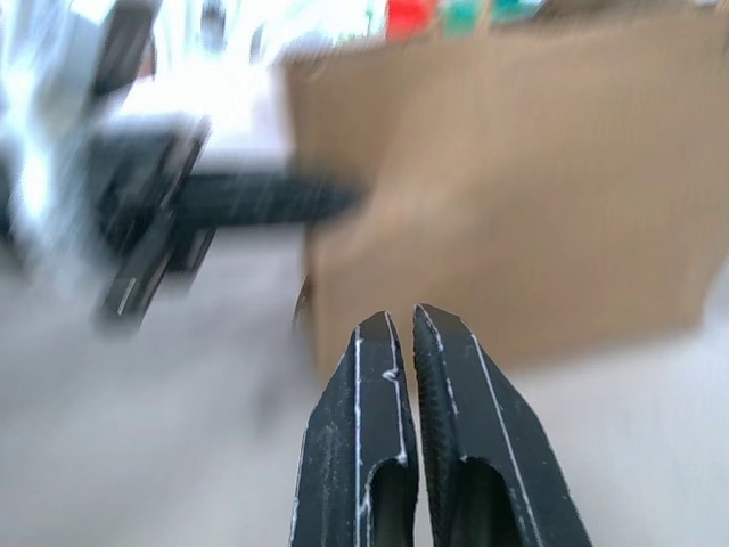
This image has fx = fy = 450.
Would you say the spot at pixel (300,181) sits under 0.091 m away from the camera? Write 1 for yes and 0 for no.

0

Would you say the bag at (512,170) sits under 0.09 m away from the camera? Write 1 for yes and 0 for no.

0

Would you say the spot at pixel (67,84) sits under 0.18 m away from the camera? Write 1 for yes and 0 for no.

1

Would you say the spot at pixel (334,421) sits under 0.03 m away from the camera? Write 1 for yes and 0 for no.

0

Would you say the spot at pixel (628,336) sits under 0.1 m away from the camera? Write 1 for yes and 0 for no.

0

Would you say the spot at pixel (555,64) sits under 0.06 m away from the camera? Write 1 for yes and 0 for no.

0

